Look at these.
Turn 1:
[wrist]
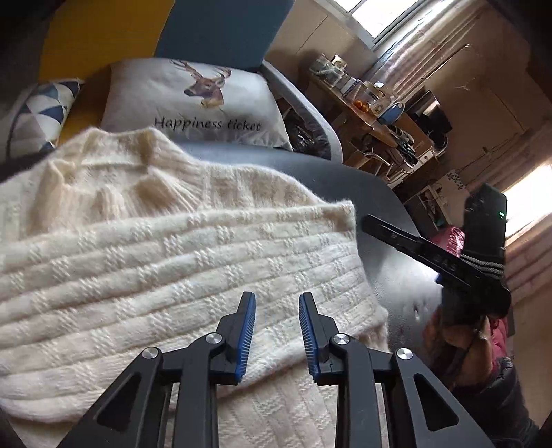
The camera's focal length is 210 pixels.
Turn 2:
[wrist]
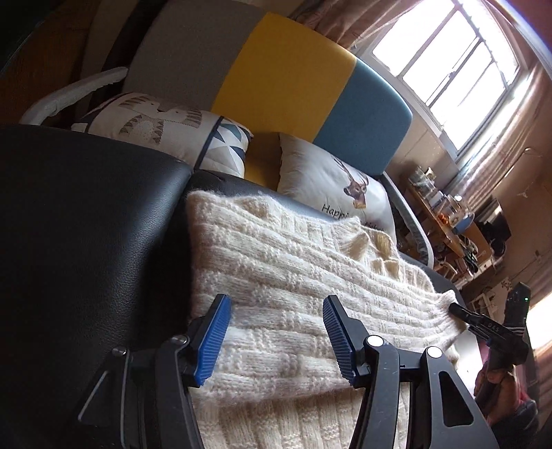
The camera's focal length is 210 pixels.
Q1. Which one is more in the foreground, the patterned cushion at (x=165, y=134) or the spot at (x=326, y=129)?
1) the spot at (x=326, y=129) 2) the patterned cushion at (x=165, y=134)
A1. 2

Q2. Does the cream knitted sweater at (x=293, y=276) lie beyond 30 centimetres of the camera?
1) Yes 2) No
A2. 2

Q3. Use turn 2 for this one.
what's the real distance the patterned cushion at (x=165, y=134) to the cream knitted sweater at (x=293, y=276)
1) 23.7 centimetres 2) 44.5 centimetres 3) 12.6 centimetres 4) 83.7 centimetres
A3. 2

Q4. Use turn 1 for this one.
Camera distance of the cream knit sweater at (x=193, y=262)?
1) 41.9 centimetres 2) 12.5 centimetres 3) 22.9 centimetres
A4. 2

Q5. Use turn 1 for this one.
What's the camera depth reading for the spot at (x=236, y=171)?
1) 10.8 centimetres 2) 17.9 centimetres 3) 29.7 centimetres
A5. 2

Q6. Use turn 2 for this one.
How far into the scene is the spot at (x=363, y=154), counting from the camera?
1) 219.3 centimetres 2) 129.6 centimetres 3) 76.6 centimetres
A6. 3

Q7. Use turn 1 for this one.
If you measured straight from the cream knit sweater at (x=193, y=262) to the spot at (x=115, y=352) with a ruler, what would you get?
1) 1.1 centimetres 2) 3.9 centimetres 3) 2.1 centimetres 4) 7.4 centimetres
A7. 4

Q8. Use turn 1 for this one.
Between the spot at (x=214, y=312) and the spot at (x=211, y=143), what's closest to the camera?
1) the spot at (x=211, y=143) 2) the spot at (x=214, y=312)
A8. 2

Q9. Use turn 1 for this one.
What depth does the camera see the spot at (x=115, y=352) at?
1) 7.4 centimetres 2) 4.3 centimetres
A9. 1

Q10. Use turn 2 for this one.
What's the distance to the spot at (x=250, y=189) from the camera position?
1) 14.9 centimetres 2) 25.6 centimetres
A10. 2

